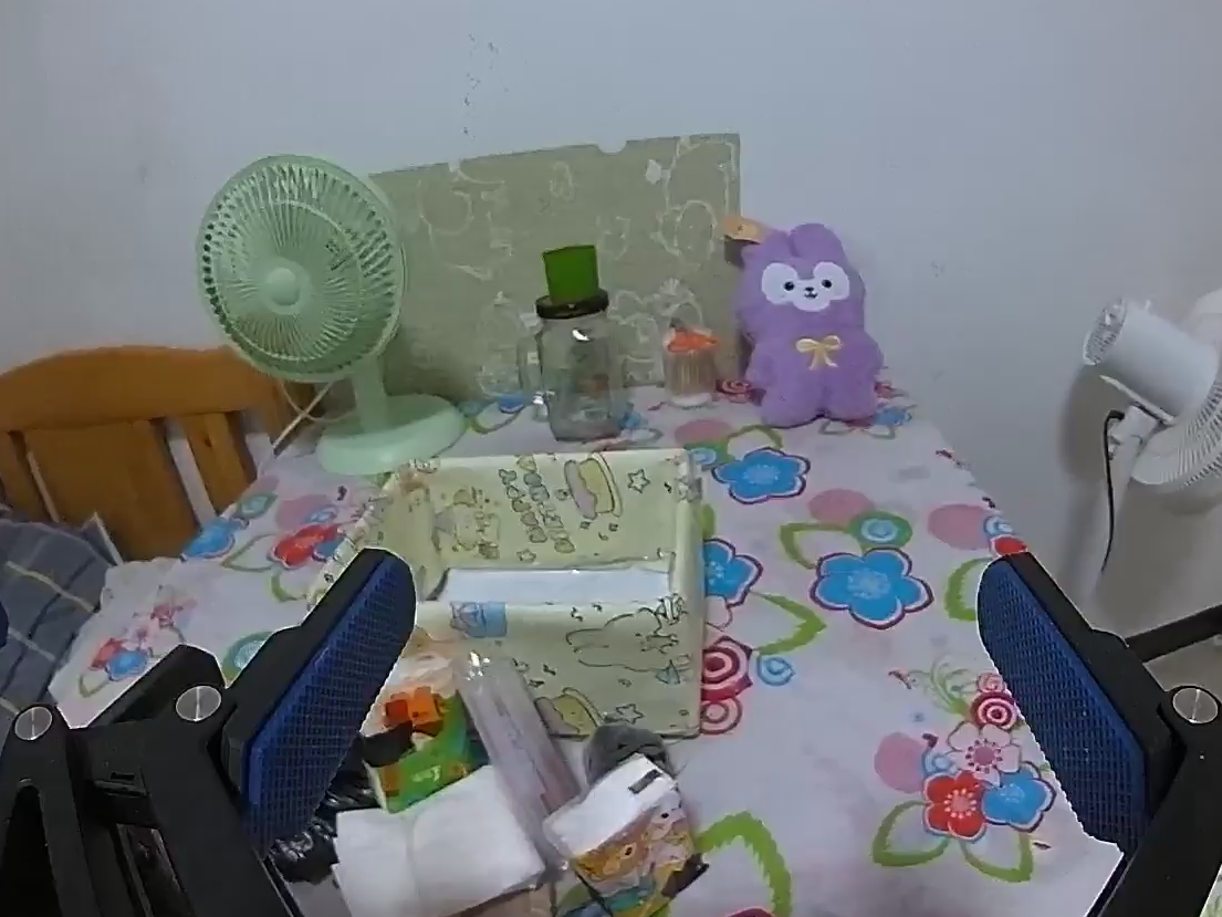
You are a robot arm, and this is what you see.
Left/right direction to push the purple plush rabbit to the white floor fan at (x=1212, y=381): right.
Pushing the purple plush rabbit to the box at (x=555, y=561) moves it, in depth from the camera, closer
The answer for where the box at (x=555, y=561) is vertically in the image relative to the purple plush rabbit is down.
